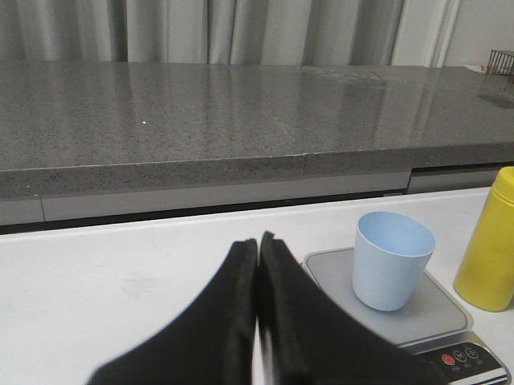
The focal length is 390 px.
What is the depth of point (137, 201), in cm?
56.2
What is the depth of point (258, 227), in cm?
58.2
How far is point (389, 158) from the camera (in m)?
0.65
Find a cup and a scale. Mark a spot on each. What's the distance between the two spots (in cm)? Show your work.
Cup: at (395, 245), depth ≈ 41.2 cm
Scale: at (432, 325), depth ≈ 39.2 cm
Difference in the image plane ≈ 8.1 cm
Depth difference = 41.2 - 39.2 = 2.0 cm
Total distance = √(difference in the image plane² + depth difference²) = √(8.1² + 2.0²) = 8.3 cm
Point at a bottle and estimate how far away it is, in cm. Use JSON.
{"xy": [484, 280], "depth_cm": 44.7}
